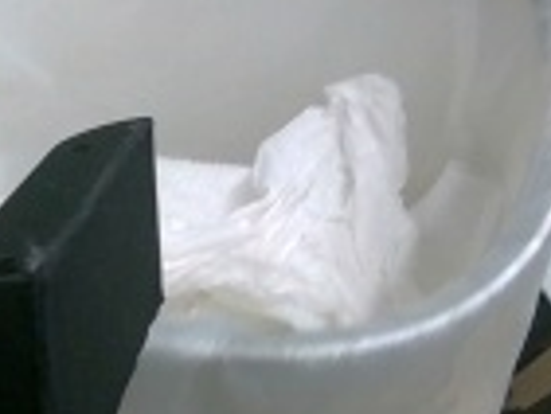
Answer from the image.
[INFO] nearer to lens (the point at [146, 52] / the point at [459, 271]): the point at [459, 271]
[INFO] the crumpled white wad at pixel [295, 212] distance to camera: 27.6 cm
[INFO] lens-to-point at [271, 150] distance: 29.3 cm
[INFO] closer one (the point at [506, 111], the point at [302, 357]): the point at [302, 357]
[INFO] camera depth of the point at [158, 353]: 14.7 cm
[INFO] the point at [146, 52] to the crumpled white wad at pixel [295, 212] dist: 8.7 cm
[INFO] line length the point at [506, 111] to the point at [459, 271]: 4.9 cm
[INFO] the point at [209, 83] depth (from camera): 31.6 cm
